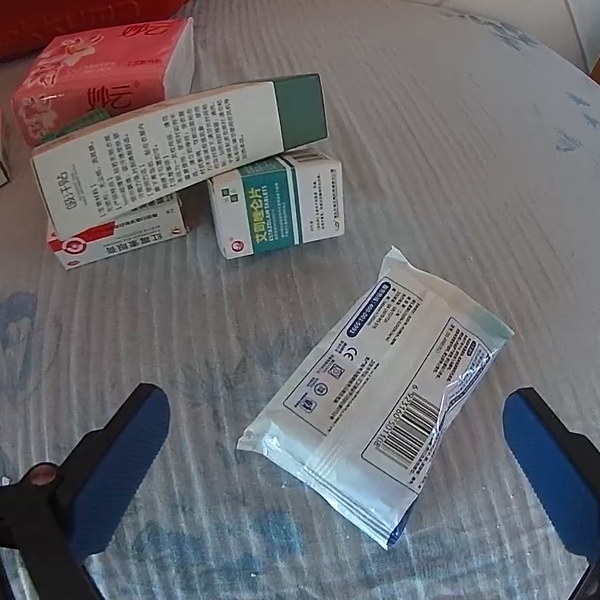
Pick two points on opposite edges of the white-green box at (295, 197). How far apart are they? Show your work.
True size ≈ 5.9 cm
Opposite edges: (213, 216), (342, 187)
Apparent size = √((342 - 213)² + (216 - 187)²) = 132 px
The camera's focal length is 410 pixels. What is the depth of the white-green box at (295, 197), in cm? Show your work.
Depth = focal length · true size / apparent size = 410 · 5.9 / 132 = 18.3 cm
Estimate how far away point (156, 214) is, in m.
0.18
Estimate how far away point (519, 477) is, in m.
0.15
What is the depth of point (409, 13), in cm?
40.6
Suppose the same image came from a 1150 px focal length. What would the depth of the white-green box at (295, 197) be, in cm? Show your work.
Depth = focal length · true size / apparent size = 1150 · 5.9 / 132 = 51.4 cm
